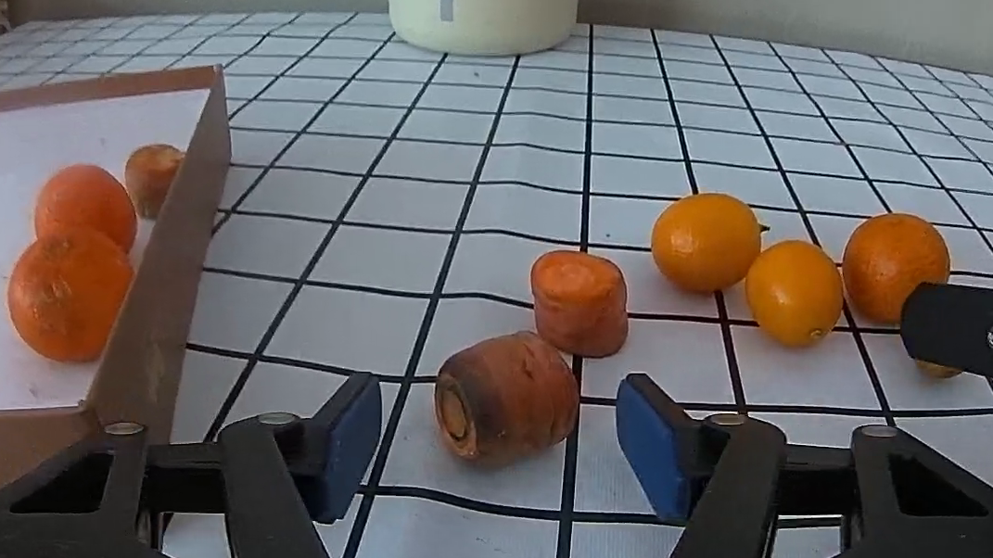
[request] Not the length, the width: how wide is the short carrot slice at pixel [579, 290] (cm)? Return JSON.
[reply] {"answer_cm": 2.6}
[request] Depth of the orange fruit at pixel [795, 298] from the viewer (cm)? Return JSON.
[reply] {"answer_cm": 19.2}
